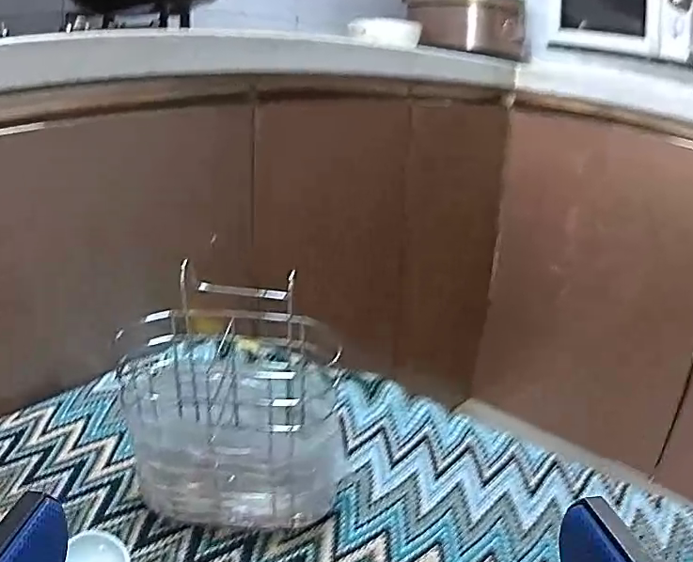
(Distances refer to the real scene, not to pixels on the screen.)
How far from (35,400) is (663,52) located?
1.498m

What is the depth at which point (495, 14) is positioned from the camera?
134.0 centimetres

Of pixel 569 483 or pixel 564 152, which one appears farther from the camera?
pixel 564 152

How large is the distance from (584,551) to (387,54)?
0.748 m

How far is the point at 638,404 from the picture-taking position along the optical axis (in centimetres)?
99.0

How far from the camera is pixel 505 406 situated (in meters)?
1.219

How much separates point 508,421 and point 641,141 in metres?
0.654

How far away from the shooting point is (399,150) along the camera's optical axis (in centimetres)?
83.9

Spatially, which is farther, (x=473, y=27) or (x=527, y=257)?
(x=473, y=27)

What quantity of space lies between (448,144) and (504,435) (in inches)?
22.22

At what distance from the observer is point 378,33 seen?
4.236 ft

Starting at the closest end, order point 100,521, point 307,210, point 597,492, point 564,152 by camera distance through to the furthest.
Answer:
point 100,521, point 597,492, point 307,210, point 564,152

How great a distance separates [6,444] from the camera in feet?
1.423

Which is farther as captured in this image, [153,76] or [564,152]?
[564,152]

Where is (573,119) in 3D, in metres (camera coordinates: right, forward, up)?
(0.410, 0.969, 0.297)

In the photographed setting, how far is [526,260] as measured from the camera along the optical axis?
1103 millimetres

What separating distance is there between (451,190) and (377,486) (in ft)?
2.109

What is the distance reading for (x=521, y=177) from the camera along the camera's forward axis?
1072mm

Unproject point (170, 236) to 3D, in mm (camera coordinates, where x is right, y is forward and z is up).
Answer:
(-185, 596, 49)

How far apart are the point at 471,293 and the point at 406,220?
29.8 centimetres

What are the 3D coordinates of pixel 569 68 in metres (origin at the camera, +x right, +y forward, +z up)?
(0.620, 1.458, 0.599)

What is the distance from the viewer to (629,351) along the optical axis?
986 millimetres

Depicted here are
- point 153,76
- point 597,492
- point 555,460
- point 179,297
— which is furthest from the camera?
point 179,297
